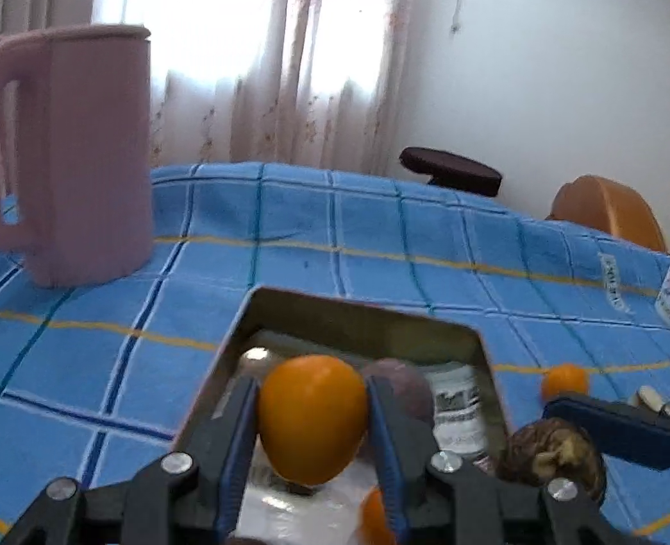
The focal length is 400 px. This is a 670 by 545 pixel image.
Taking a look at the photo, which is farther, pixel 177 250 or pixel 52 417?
pixel 177 250

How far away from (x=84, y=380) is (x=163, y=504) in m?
0.178

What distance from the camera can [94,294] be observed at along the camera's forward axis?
10.66 inches

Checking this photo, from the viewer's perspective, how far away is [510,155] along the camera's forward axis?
2.303 meters

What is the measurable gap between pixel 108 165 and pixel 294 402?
0.261 m

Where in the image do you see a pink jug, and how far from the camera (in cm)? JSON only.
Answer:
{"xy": [67, 153], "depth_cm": 23.3}

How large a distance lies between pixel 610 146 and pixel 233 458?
8.995 ft

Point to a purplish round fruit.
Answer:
(397, 387)

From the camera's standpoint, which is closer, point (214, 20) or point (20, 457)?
point (20, 457)

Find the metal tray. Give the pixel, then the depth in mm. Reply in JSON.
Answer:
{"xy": [362, 314], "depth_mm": 245}

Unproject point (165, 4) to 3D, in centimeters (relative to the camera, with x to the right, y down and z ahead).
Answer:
(-44.0, -73.0, 80.4)

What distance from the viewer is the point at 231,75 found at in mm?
1163

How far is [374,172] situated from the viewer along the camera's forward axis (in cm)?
240.5

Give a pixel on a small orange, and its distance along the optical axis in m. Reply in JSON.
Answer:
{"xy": [565, 382], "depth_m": 0.234}

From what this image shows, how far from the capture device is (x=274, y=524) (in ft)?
0.485

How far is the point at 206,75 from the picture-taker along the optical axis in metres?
1.060

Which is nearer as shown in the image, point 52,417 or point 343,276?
point 52,417

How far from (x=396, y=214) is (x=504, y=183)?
2277mm

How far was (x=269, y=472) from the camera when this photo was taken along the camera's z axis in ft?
0.566

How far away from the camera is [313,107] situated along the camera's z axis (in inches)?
65.38

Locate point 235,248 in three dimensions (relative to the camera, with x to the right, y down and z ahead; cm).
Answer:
(-9.6, -2.4, 37.2)
